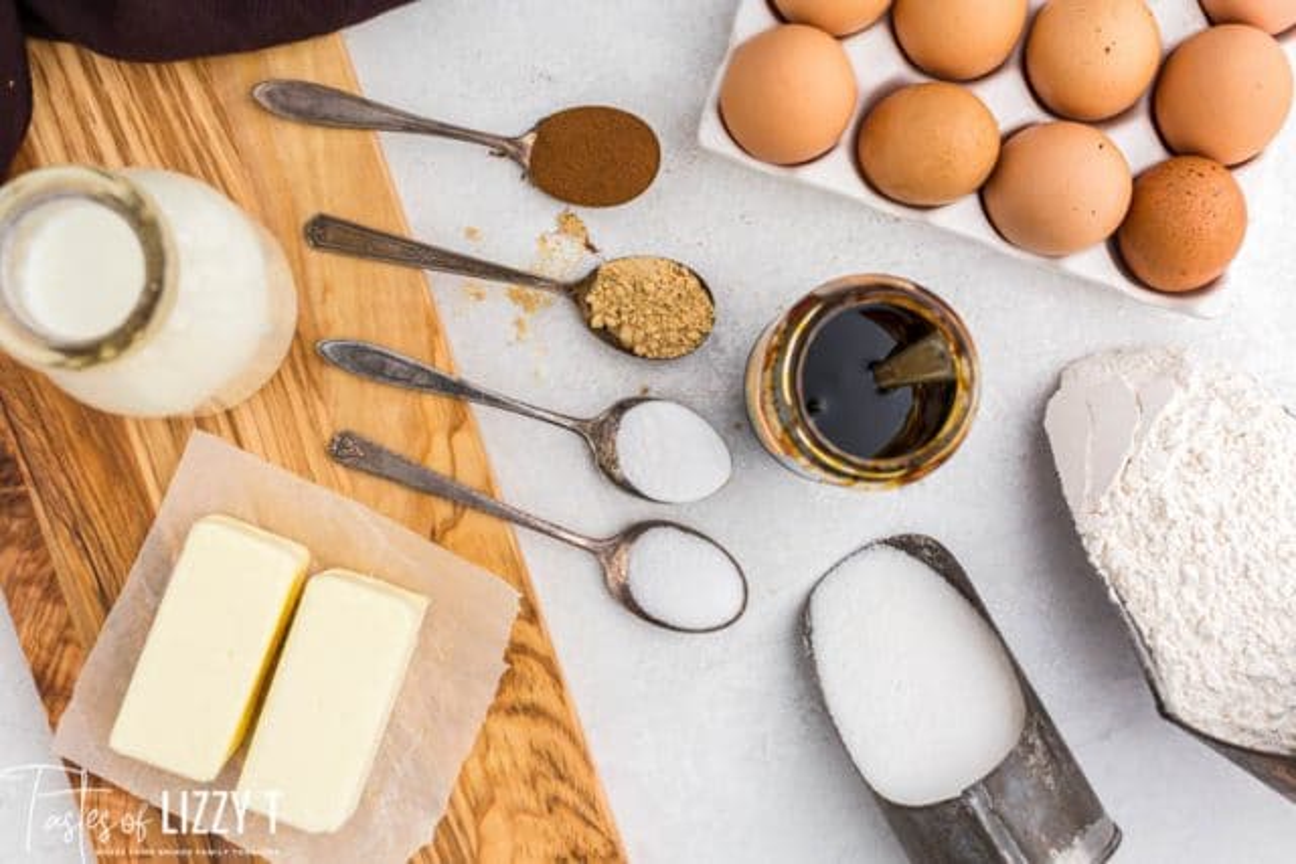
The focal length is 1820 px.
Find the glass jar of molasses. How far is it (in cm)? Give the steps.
Pixel: (863, 383)
Opposite edges: (748, 407), (977, 361)
Size in the image = sqrt((977 - 748)**2 + (407 - 361)**2) = 234 px
True size ~ 7.2 cm
Distance = focal length * true size / size in the image = 1820 * 7.2 / 234 = 56.0 cm
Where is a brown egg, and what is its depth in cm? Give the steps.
Pixel: (928, 144)
Opposite edges: (857, 154), (997, 132)
Size in the image = sqrt((997 - 857)**2 + (154 - 132)**2) = 142 px
True size ~ 4.4 cm
Distance = focal length * true size / size in the image = 1820 * 4.4 / 142 = 56.4 cm
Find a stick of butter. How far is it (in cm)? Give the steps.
Pixel: (209, 648)
Opposite edges: (158, 767), (260, 529)
Size in the image = sqrt((260 - 158)**2 + (767 - 529)**2) = 259 px
True size ~ 7.9 cm
Distance = focal length * true size / size in the image = 1820 * 7.9 / 259 = 55.5 cm
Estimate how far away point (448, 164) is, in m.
0.61
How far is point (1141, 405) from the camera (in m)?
0.59
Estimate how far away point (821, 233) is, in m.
0.62
